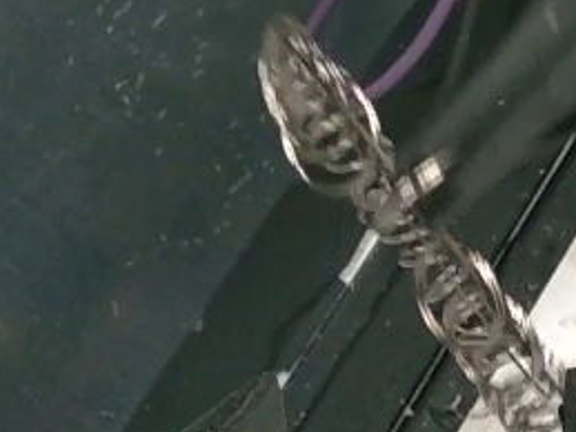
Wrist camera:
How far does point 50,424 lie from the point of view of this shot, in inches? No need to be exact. About 19 in.
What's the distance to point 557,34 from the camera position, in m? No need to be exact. Estimated at 0.14 m.
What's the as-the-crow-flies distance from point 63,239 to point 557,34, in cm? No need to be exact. The distance is about 43 cm.
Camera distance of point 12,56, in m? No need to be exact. It's about 0.60 m away.
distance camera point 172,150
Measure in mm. 539 mm or so.
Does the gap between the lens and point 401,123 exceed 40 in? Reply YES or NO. NO
